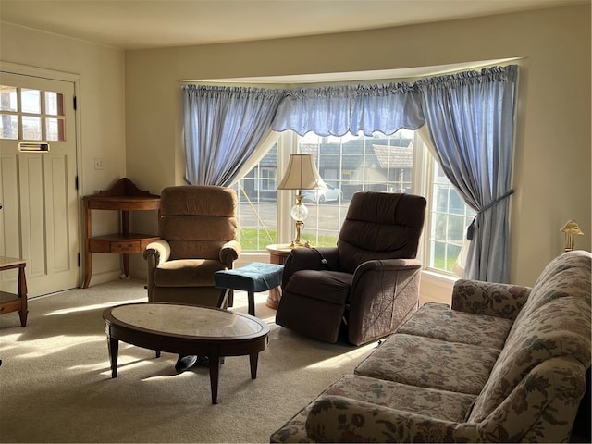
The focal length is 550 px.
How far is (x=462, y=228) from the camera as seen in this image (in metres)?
4.65

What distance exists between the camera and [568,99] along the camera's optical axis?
3.76 m

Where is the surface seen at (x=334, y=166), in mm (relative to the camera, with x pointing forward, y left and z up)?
(5359, -376, 548)

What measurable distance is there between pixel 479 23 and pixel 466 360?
275 centimetres

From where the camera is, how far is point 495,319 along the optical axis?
2971 millimetres

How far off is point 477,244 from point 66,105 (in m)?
3.80

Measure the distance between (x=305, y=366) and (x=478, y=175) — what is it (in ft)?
6.76

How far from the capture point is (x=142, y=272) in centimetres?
568

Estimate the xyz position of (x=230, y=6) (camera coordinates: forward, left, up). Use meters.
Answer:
(3.91, 0.47, 1.54)

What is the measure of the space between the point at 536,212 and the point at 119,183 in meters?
3.86

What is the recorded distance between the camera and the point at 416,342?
2590 millimetres

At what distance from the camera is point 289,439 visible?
5.55 feet

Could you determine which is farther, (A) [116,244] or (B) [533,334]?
(A) [116,244]

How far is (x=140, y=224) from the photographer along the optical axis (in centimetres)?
569

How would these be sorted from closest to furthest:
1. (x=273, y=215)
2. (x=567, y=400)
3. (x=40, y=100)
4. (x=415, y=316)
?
(x=567, y=400), (x=415, y=316), (x=40, y=100), (x=273, y=215)

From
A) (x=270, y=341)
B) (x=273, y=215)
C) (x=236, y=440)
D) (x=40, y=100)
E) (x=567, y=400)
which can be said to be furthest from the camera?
(x=273, y=215)

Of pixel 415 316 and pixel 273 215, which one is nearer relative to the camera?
pixel 415 316

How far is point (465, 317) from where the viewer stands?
3.00 metres

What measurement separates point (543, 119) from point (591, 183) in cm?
55

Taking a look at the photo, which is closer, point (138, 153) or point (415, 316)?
point (415, 316)

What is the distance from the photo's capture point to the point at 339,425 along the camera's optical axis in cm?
158

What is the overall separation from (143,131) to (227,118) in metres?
0.90

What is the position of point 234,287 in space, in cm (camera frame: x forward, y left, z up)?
(391, 44, -47)
